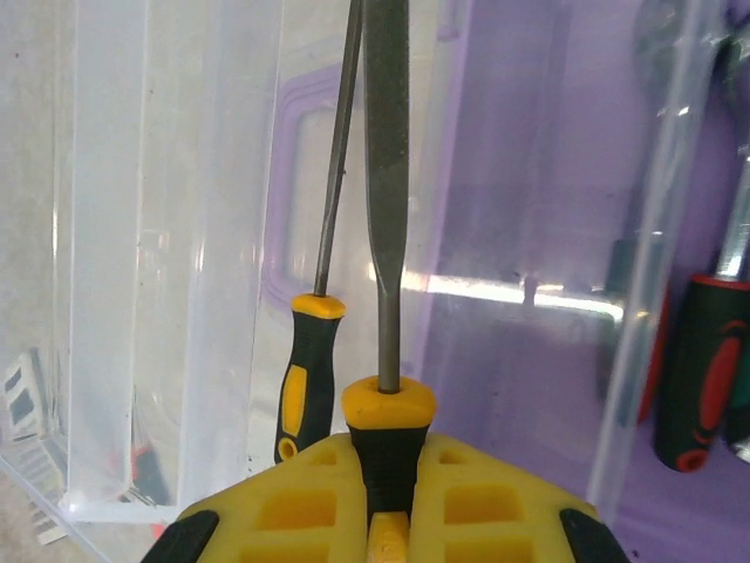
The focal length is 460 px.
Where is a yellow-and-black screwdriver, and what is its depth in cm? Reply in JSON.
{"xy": [306, 401], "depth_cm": 14.4}
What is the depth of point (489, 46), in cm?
19.2
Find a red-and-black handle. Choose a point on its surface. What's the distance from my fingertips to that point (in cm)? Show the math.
Where the fingertips would meet: at (378, 460), depth ≈ 9.3 cm
Red-and-black handle: at (701, 360), depth ≈ 14.4 cm
Ahead = object depth - fingertip depth = 14.4 - 9.3 = 5.1 cm
Right of the fingertips ≈ 10.3 cm
Down from the fingertips ≈ -1.2 cm
Total distance = √(ahead² + right² + down²) = √(5.1² + 10.3² + (-1.2)²) = 11.6 cm
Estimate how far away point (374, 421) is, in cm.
8.2
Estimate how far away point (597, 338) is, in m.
0.176
